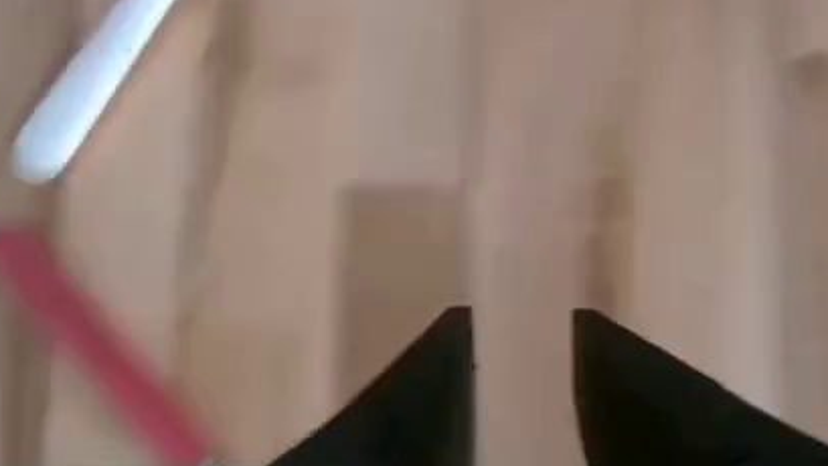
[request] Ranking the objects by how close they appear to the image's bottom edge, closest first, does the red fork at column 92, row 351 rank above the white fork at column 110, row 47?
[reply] yes
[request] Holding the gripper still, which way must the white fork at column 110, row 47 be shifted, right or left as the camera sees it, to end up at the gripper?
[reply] right
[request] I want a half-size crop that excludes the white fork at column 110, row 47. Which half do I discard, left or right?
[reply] left
